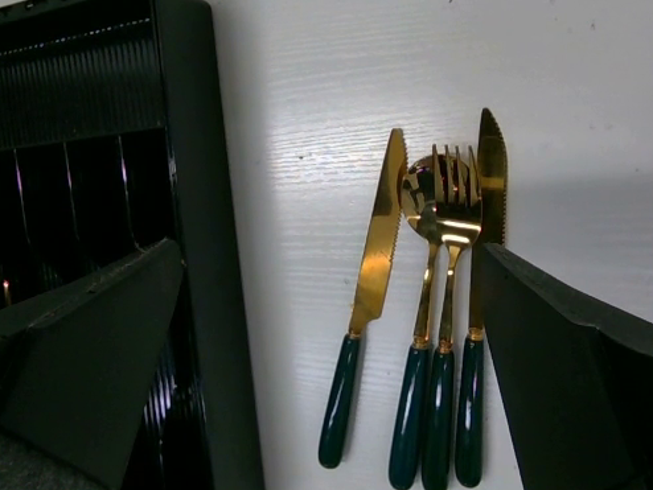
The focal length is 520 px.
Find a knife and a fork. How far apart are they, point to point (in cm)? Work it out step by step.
Knife: at (380, 246), depth: about 28.2 cm
Fork: at (459, 196), depth: about 25.3 cm
Difference across the image: about 4.6 cm
Depth difference = 28.2 - 25.3 = 2.9 cm
Total distance = sqrt(difference across the image^2 + depth difference^2) = sqrt(4.6^2 + 2.9^2) = 5.4 cm
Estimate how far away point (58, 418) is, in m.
0.088
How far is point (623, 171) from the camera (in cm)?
23.9
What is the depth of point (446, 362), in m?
0.266
